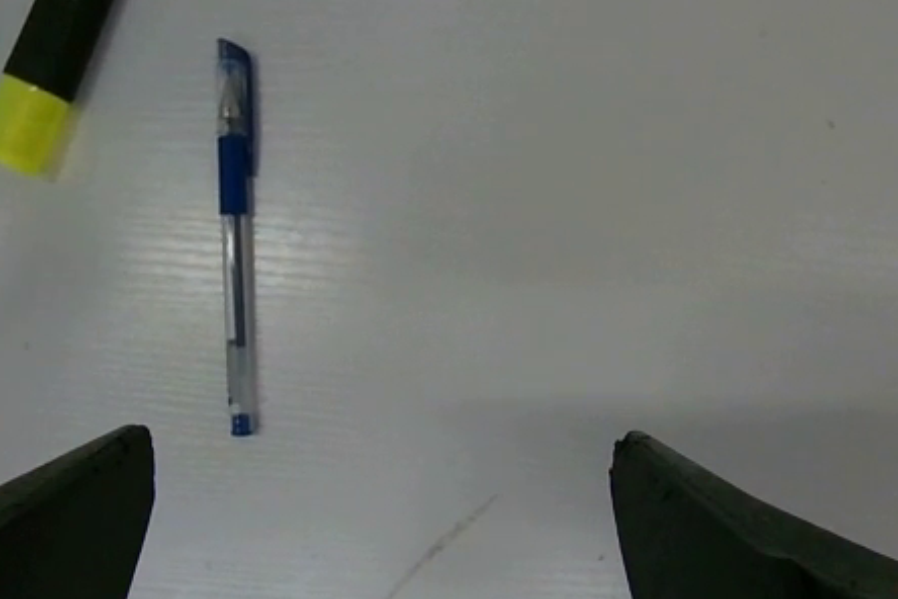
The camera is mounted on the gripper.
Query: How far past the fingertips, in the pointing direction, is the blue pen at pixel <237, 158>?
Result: The blue pen at pixel <237, 158>: 6.3in.
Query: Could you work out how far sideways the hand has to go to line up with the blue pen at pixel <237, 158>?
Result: 2.3in left, roughly.
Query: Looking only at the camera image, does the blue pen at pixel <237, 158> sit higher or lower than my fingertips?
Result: In the camera image, the blue pen at pixel <237, 158> appears higher than the fingertips.
